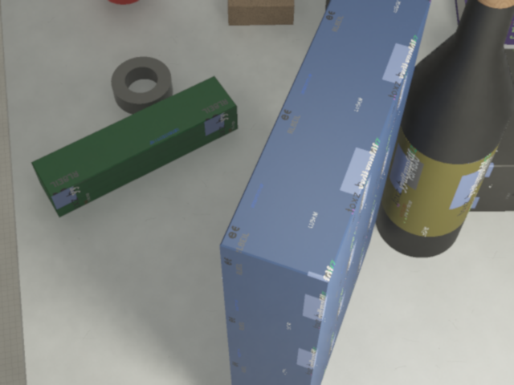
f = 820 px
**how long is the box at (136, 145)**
188mm

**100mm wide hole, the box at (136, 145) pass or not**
Yep

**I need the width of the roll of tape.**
58mm

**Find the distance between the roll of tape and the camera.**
809mm

